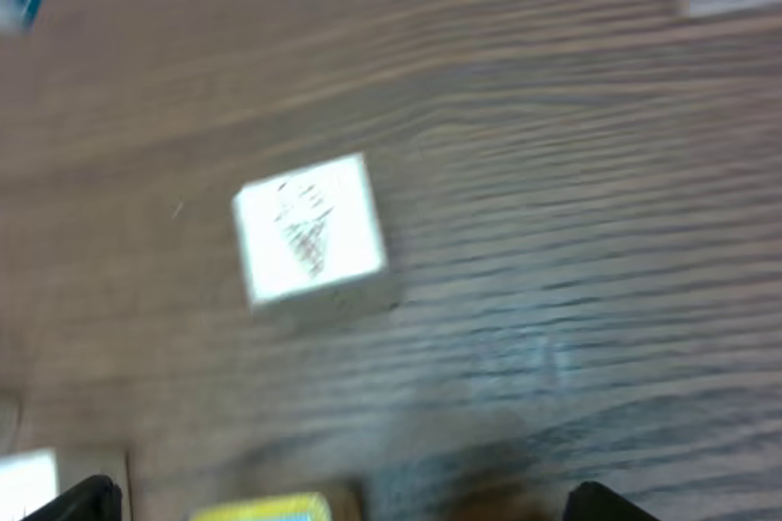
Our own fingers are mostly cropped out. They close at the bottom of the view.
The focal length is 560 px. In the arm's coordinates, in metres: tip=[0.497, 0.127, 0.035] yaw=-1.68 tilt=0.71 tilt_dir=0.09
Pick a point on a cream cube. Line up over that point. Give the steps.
Cream cube: pixel (315, 262)
Going straight down, the gripper lands at: (386, 491)
Gap right in the picture ≈ -0.011 m
Gap up in the picture ≈ 0.049 m
Picture right, in the arm's axes = (cos(yaw), sin(yaw)) = (cos(-1.68), sin(-1.68)) = (-0.109, -0.994)
Picture up, in the arm's axes = (-sin(yaw), cos(yaw)) = (0.994, -0.109)
Move = gap right * picture right + gap up * picture up = -0.011 * (-0.109, -0.994) + 0.049 * (0.994, -0.109) = (0.050, 0.006) m
Target = tip + move = (0.497, 0.127) + (0.050, 0.006) = (0.547, 0.133) m
Length of the move = sqrt(0.050^2 + 0.006^2) = 0.050 m
Already lined up (within 0.02 m)? 0.050 >= 0.02, so no
